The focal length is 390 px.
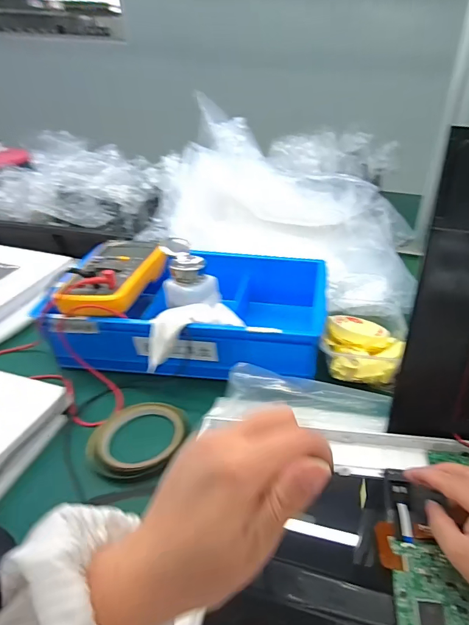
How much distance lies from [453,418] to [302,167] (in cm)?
71.2

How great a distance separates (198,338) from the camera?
1.527ft

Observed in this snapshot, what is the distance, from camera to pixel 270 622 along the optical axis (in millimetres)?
793

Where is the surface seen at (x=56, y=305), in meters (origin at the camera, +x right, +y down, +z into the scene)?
(-0.197, -0.001, 0.496)

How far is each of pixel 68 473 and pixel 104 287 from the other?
209 mm

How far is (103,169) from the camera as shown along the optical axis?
2.779 feet

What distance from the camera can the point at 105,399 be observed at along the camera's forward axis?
50.5 cm

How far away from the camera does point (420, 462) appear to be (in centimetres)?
35.7

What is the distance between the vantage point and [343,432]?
0.385 m

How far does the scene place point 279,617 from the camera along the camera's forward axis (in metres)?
0.800

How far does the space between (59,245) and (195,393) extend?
468 mm

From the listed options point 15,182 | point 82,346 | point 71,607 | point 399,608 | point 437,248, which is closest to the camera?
point 71,607

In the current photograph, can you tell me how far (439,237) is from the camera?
31.5 centimetres

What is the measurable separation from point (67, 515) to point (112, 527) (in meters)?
0.029

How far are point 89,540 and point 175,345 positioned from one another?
0.288 metres

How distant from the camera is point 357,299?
605mm

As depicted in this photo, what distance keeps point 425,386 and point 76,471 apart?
36.5 centimetres

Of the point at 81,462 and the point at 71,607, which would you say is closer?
the point at 71,607

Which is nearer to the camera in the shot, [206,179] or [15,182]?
[206,179]

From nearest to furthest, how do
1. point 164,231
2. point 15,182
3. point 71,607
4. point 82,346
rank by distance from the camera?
1. point 71,607
2. point 82,346
3. point 164,231
4. point 15,182

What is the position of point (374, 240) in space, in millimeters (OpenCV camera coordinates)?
(282, -136, 751)

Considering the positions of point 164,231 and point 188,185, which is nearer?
point 164,231

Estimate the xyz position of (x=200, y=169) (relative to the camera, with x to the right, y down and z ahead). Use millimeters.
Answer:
(-51, -262, 797)
